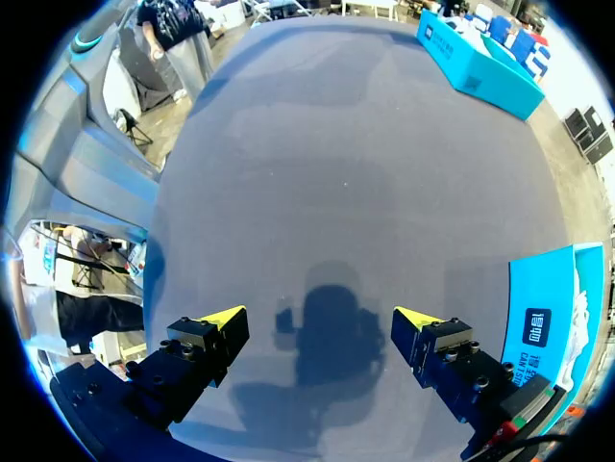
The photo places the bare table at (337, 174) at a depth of twenty-seven centimetres.
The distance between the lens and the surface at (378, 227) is twenty-five centimetres.
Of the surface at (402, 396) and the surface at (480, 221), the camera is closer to the surface at (402, 396).
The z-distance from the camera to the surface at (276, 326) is twenty-four centimetres.
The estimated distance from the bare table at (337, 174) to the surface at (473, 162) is twenty-five centimetres.
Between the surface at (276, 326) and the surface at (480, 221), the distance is thirty-four centimetres.
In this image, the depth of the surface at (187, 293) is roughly twenty-five centimetres.
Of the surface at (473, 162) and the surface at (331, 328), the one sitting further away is the surface at (473, 162).
